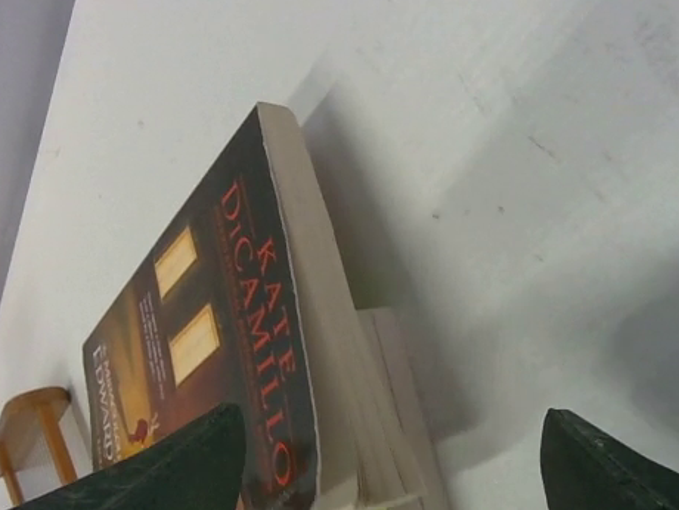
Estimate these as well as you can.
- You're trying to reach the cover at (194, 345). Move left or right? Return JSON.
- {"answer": "left"}
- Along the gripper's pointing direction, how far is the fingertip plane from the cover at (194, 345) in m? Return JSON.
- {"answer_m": 0.067}
